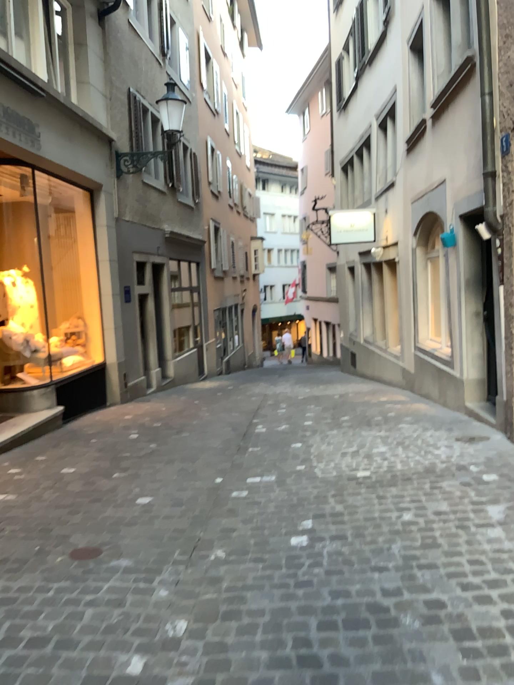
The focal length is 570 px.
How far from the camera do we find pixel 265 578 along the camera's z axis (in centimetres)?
275

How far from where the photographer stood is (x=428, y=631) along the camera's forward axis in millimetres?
2229

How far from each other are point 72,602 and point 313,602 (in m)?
1.09

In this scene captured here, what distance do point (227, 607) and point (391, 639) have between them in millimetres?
713

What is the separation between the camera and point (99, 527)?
3.48 metres

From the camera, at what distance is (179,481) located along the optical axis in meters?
4.41

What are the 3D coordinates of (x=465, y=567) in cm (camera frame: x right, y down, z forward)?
(100, 110, 271)

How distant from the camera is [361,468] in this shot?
4430 millimetres

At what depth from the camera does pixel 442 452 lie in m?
4.62

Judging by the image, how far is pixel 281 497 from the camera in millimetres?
3924

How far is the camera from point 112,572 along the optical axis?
2.87m

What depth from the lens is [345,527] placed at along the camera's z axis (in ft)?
10.8

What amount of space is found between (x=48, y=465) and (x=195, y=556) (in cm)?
237

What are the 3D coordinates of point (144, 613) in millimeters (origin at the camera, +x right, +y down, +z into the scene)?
(-484, 1210, 2486)

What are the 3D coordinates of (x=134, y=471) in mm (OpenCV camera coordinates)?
(-1009, 1125, 4723)
